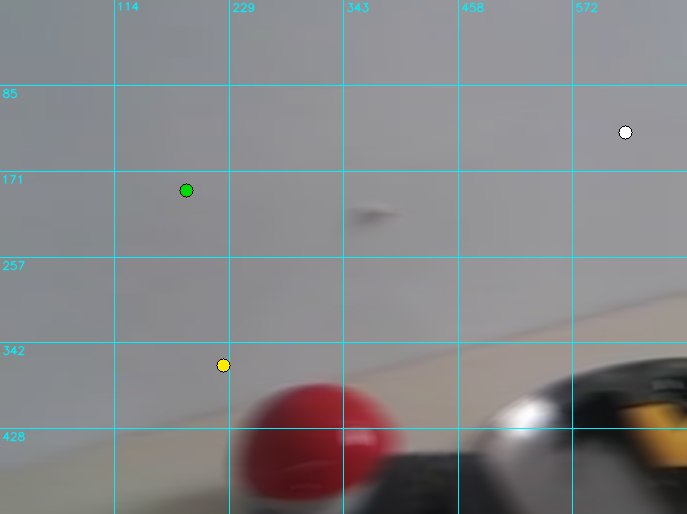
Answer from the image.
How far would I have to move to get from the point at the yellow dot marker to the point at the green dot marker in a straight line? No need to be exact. The actual distance between the point at the yellow dot marker and the point at the green dot marker is close to 0.14m.
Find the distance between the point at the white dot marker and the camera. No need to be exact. The range from the camera to the point at the white dot marker is 0.74m.
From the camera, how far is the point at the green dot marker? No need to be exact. The point at the green dot marker appears at a camera distance of 0.69m.
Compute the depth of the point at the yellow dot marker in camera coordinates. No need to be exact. The depth of the point at the yellow dot marker is 0.75m.
